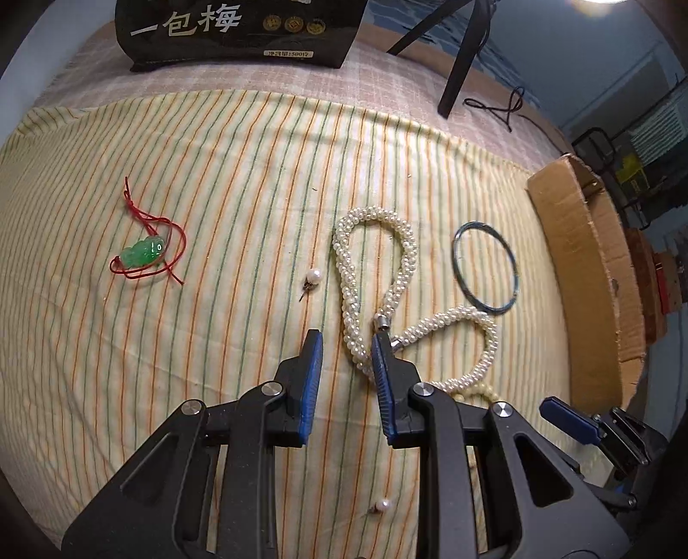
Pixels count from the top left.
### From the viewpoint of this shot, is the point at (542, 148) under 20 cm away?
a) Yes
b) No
b

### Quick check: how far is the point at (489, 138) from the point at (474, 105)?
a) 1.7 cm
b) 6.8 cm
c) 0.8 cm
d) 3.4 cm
b

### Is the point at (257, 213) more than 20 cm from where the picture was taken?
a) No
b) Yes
a

